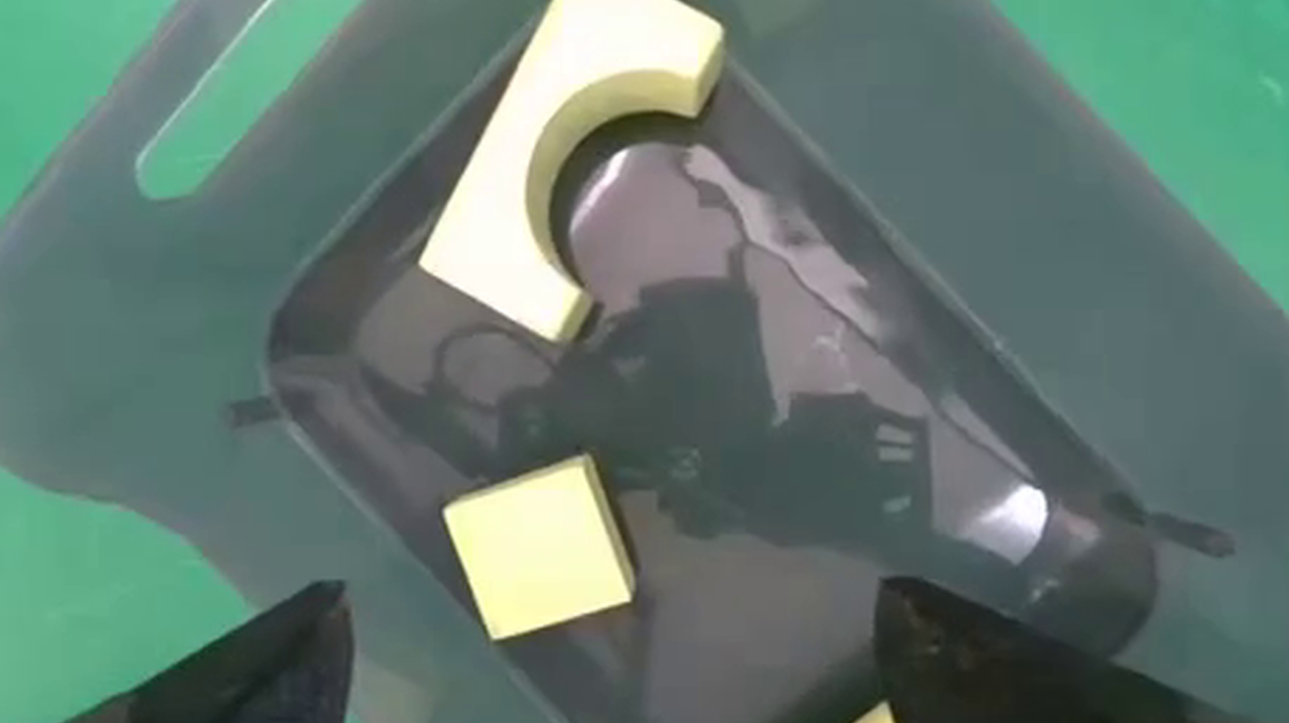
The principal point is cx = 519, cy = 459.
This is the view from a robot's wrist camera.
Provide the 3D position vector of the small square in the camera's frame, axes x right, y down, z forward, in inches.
(0.1, 0.5, 7.1)
